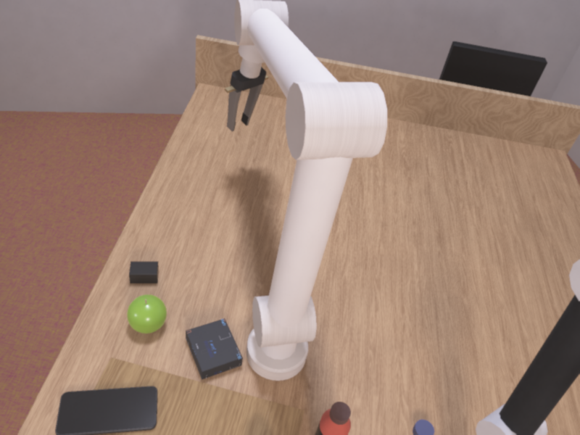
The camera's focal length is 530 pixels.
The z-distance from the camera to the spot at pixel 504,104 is 153.6 cm.
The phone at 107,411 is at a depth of 85.6 cm.
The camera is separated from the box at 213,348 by 94.2 cm.
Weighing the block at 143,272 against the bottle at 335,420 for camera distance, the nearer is the bottle.
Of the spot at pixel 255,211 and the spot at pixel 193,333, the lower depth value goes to the spot at pixel 193,333.
